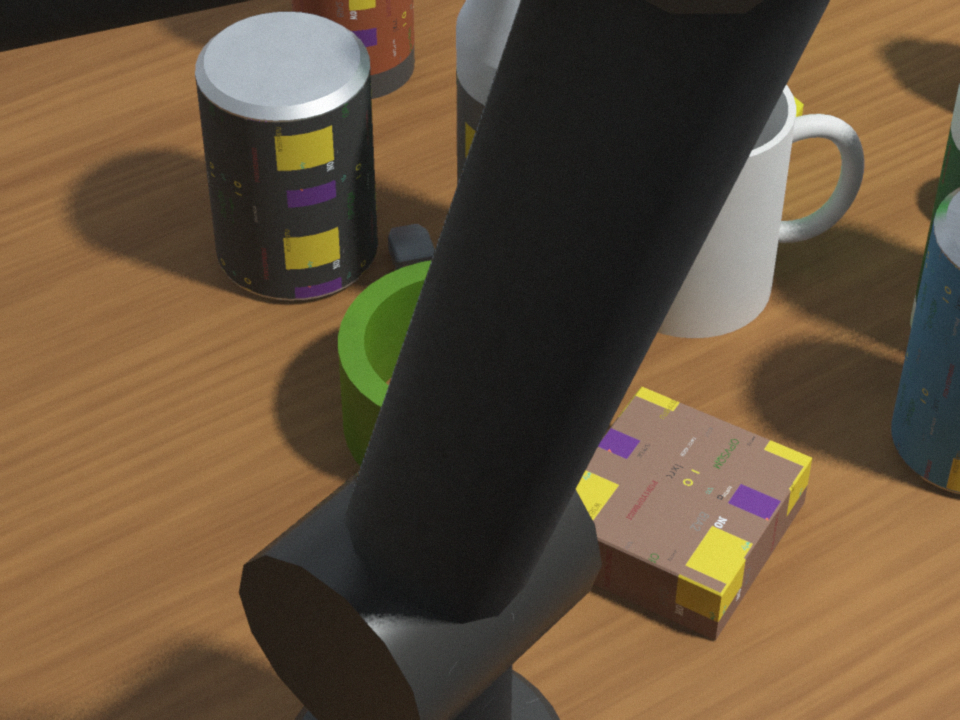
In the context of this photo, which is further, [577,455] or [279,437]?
[279,437]

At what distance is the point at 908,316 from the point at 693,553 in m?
0.196

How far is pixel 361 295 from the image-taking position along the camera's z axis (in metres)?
0.861

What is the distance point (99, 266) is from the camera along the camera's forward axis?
0.944m

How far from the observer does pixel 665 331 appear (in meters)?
0.912

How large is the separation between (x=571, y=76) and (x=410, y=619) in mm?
225

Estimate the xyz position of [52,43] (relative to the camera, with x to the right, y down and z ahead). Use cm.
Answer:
(-22.0, -16.3, 106.3)

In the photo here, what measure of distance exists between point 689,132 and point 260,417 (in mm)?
481

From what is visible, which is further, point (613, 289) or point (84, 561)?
point (84, 561)

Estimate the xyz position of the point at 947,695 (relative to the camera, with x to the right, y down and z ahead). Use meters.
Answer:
(0.176, 0.126, 0.777)

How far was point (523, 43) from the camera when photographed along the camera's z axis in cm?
43.3

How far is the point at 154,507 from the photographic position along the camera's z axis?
33.15 inches

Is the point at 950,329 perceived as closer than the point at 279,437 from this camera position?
Yes

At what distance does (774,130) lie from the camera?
89.2 cm

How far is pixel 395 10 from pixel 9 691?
0.394m

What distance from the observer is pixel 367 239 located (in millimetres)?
925

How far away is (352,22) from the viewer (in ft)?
3.268
